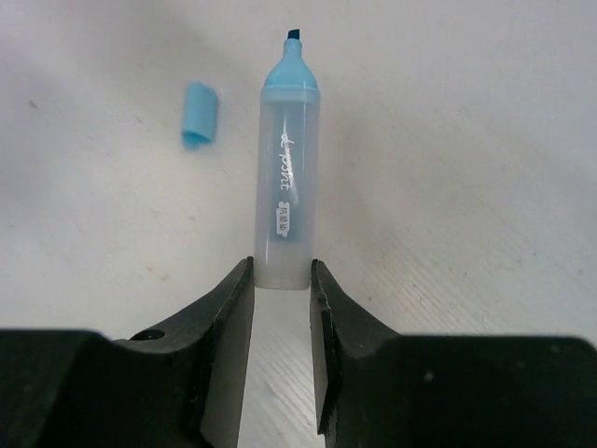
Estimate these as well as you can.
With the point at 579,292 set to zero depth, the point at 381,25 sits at 5.7 centimeters.
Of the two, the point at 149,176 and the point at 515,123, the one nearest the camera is the point at 515,123.
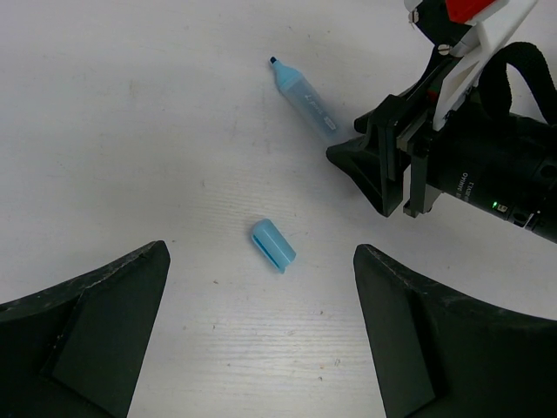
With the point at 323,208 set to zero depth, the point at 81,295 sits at -21.5 centimeters.
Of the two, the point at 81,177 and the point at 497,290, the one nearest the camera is the point at 81,177.
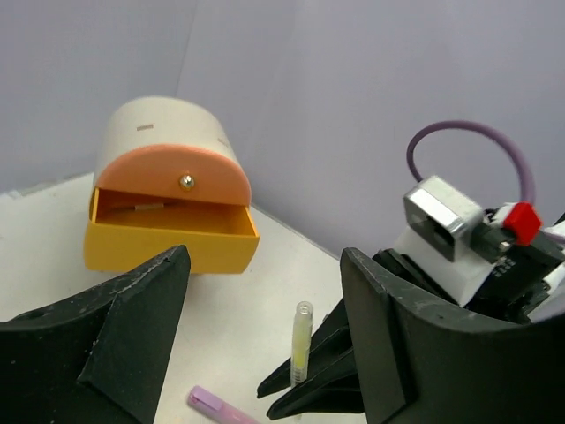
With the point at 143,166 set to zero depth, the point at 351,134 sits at 30.4 centimeters.
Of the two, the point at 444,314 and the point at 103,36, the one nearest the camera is the point at 444,314.
